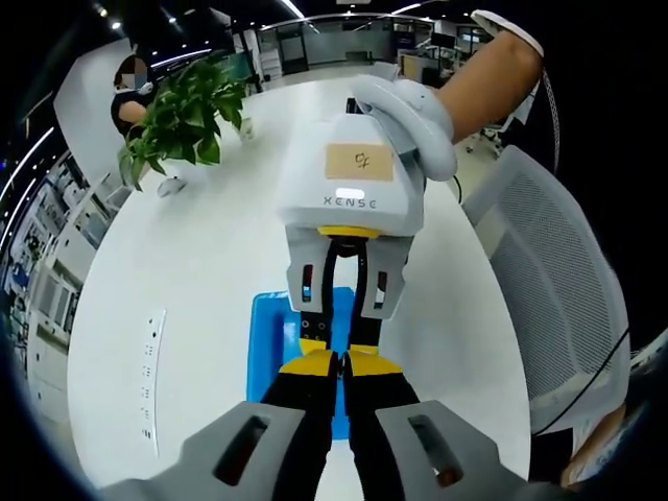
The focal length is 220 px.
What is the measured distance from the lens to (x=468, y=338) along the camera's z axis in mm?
239

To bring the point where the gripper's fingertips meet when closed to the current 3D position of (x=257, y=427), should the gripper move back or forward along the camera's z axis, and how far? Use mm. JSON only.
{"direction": "back", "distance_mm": 68}

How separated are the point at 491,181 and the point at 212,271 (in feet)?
1.701

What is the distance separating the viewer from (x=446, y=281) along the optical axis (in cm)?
29.3

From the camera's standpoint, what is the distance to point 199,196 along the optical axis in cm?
49.0

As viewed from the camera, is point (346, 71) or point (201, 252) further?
point (346, 71)

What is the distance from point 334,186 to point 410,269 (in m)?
0.265

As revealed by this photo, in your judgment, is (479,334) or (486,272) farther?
(486,272)

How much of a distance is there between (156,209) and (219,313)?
0.496 metres

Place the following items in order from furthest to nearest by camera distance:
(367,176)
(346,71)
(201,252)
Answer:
(346,71), (201,252), (367,176)

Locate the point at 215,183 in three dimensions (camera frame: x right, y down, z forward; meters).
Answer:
(-0.336, -0.188, 0.515)

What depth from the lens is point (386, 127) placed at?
0.077m

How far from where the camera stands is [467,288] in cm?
28.1

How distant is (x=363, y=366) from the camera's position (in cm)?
8.9

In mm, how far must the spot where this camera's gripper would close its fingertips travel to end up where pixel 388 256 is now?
69

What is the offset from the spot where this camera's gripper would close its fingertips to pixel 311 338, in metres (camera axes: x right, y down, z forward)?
(-0.023, 0.005, 0.036)

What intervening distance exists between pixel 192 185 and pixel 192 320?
0.445m

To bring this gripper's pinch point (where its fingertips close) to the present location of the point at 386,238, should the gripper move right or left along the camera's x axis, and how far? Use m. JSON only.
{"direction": "right", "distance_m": 0.028}

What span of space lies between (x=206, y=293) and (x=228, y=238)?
0.387 ft

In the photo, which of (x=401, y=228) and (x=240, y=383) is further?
(x=240, y=383)

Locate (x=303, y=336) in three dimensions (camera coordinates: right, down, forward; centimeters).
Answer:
(-2.6, 6.2, 15.3)

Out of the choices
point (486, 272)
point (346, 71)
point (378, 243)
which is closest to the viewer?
point (378, 243)

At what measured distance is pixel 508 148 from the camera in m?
0.254

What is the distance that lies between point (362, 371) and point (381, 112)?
109 mm

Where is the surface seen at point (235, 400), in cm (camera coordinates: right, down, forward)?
(-13.7, 19.7, 21.9)

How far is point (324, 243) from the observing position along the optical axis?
0.474 ft

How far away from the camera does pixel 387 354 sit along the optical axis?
0.246m
